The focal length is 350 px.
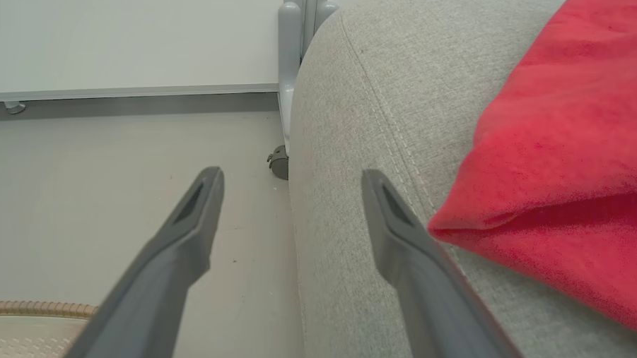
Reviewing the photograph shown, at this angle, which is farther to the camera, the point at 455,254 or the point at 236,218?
the point at 236,218

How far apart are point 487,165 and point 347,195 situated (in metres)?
0.10

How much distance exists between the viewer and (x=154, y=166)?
0.60 metres

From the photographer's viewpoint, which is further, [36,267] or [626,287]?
[36,267]

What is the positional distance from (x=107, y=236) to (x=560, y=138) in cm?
55.7

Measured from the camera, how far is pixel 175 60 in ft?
1.99

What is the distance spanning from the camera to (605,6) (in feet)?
0.60

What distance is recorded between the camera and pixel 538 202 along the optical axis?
0.11 metres

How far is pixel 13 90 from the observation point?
0.59m

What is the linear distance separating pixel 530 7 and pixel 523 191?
22.7 centimetres

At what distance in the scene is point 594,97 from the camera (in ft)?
0.40

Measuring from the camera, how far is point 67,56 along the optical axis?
0.56 m

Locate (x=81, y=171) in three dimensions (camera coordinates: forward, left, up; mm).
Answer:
(572, 422, 10)

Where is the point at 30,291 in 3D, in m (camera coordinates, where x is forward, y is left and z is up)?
(0.429, 0.386, -0.155)

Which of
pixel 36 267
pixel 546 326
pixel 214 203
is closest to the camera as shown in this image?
pixel 214 203

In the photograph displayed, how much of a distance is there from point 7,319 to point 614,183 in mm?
416

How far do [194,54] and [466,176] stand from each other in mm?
601

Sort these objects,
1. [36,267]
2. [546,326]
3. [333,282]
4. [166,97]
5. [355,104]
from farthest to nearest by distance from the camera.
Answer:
[166,97] → [36,267] → [355,104] → [333,282] → [546,326]

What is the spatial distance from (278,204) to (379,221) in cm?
48.0

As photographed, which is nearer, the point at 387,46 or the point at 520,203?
the point at 520,203

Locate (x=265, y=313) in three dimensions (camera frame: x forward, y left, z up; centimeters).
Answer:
(44.9, 6.8, -17.0)

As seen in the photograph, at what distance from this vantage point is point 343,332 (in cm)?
18.7

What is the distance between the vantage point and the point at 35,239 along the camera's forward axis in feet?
1.57
